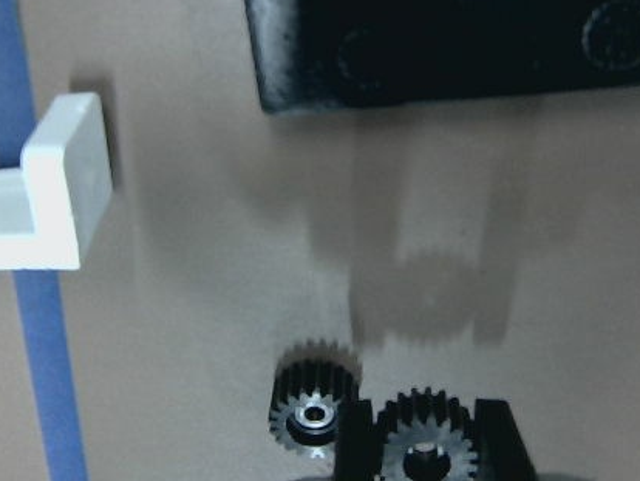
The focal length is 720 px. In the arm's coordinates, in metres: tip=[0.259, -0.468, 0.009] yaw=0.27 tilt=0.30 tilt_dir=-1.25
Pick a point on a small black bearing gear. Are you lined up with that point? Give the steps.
Small black bearing gear: at (422, 458)
Going straight down, the gripper lands at: (423, 444)
Offset right in the image ≈ -0.001 m
Offset up in the image ≈ 0.007 m
Image right, in the arm's axes = (cos(yaw), sin(yaw)) = (cos(0.27), sin(0.27)) = (0.964, 0.267)
Image up, in the arm's axes = (-sin(yaw), cos(yaw)) = (-0.267, 0.964)
Move = offset right · image right + offset up · image up = -0.001 · (0.964, 0.267) + 0.007 · (-0.267, 0.964) = (-0.003, 0.006) m
New position = tip + move = (0.259, -0.468) + (-0.003, 0.006) = (0.256, -0.462) m
Length of the move = √((-0.003)² + 0.006²) = 0.007 m
Lined up (within 0.02 m)? 0.007 < 0.02, so yes
